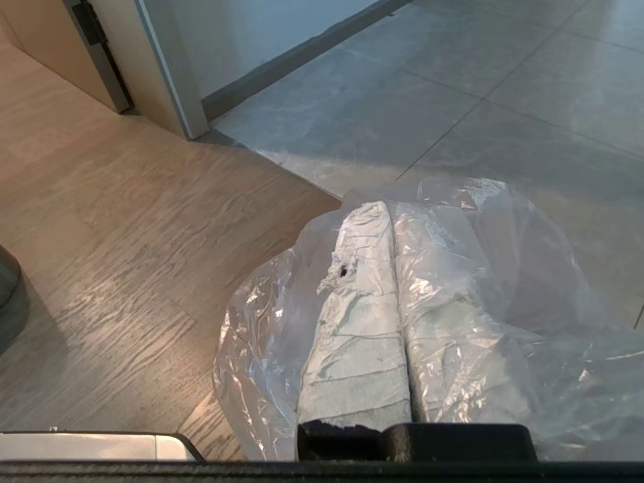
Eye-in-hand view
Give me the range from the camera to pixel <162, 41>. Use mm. approximately 1081 mm
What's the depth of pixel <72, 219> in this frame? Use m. approximately 1.119 m
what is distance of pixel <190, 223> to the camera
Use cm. approximately 108.0 cm
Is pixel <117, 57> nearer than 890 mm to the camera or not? no
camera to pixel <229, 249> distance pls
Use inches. approximately 40.0 in
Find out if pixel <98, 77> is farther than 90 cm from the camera yes
